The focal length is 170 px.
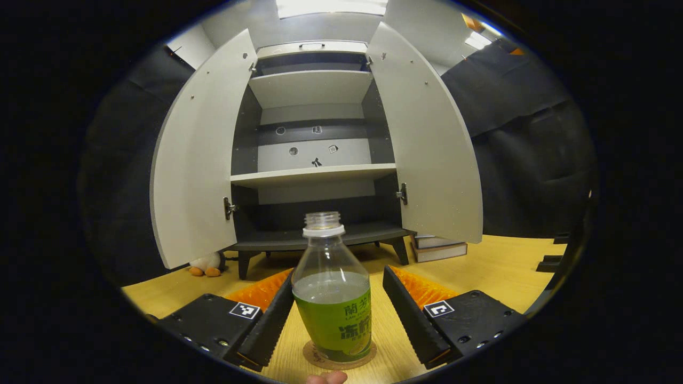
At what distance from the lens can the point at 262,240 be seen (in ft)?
1.385

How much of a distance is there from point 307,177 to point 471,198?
1.262ft

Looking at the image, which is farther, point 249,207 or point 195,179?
point 249,207

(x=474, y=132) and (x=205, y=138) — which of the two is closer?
(x=205, y=138)

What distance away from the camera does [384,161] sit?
0.546 m

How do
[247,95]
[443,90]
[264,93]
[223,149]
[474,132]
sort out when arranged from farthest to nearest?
[474,132]
[264,93]
[247,95]
[223,149]
[443,90]

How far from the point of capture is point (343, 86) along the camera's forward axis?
22.27 inches

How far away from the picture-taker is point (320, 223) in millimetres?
117

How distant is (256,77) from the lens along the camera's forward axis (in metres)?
0.457

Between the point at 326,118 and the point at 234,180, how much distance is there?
506mm

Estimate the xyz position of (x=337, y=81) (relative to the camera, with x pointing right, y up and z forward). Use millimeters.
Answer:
(-13, 499, 531)

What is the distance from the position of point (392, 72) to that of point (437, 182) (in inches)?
14.14

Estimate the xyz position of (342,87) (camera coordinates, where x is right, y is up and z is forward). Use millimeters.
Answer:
(6, 497, 570)

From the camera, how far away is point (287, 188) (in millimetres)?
627

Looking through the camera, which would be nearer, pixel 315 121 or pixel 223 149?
pixel 223 149

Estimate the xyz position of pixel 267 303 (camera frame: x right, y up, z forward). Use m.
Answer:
(-0.048, -0.081, 0.082)

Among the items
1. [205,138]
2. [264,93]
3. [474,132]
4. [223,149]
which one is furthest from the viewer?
[474,132]

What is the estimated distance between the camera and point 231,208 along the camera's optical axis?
1.155 ft

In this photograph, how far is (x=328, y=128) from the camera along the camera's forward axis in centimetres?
68.1

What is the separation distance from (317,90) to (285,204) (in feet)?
1.795

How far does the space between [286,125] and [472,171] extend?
704mm

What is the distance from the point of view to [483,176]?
774mm

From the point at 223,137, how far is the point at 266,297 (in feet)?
1.339
